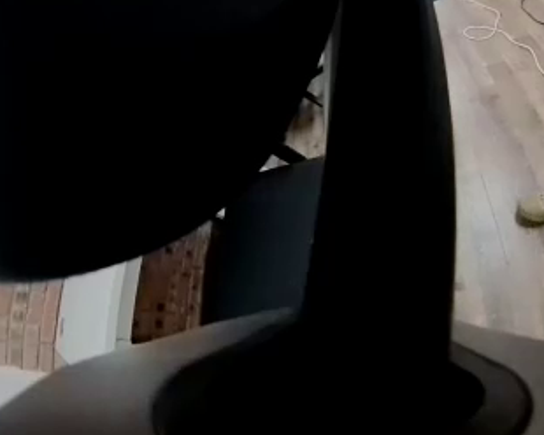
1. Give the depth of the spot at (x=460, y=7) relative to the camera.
40.9 inches
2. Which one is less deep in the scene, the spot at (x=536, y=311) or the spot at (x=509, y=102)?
The spot at (x=536, y=311)
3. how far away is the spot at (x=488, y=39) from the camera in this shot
34.9 inches
